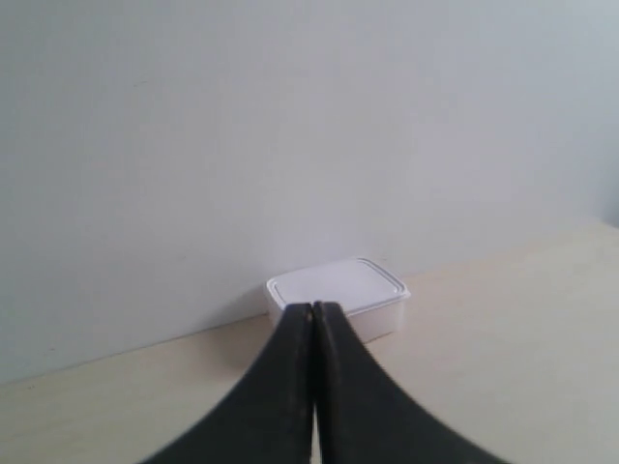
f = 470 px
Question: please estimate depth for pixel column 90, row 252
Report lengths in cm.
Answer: 57.9

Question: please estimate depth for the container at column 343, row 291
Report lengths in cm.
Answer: 66.1

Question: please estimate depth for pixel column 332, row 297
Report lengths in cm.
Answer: 64.6

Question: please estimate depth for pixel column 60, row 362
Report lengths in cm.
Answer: 62.0

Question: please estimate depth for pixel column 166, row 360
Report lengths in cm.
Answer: 63.6

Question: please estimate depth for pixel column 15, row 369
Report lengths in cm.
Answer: 59.9

